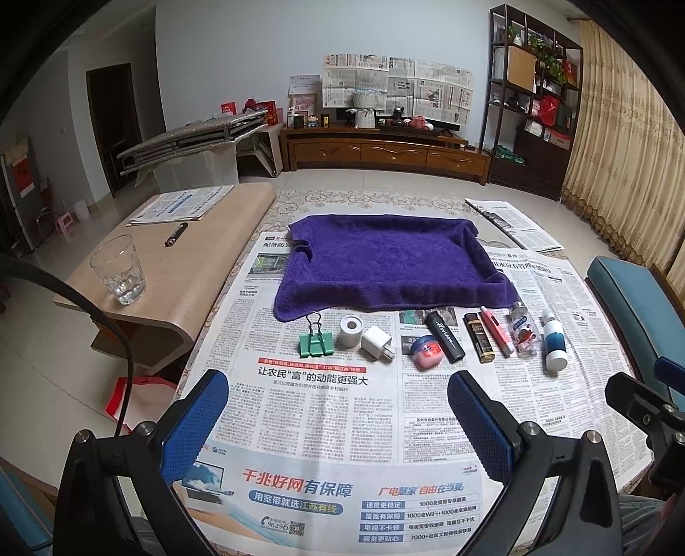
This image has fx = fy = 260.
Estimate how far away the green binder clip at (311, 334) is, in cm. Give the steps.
True span ≈ 4.0 cm
Endpoints: (300, 335), (332, 333)
Span in the image = sqrt((332 - 300)^2 + (335 - 333)^2) = 32 px
Distance from the camera = focal length * true span / span in the image = 260 * 4.0 / 32 = 32.5 cm
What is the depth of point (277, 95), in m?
1.91
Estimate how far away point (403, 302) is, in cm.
36.8
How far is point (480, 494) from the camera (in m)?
0.19
